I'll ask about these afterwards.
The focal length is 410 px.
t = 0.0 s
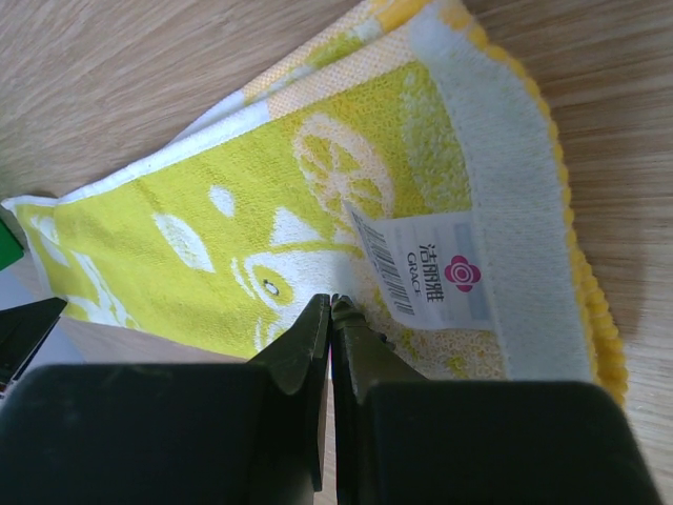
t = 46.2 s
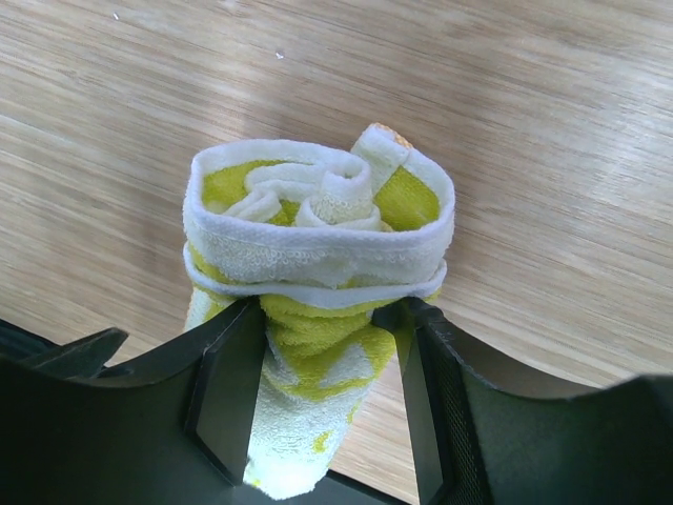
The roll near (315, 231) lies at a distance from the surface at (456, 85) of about 5.8 cm.
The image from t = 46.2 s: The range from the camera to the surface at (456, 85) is 11.6 cm.
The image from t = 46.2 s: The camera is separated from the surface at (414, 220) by 12.4 cm.
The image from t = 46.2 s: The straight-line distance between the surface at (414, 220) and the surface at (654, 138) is 6.6 cm.
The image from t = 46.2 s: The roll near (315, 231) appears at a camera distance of 10.8 cm.
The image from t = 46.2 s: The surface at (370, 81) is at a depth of 12.2 cm.
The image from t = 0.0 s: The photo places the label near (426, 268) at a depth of 11.2 cm.
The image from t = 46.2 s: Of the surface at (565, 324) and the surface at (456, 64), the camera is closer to the surface at (456, 64).
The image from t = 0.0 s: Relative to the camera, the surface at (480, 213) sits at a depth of 9.5 cm.
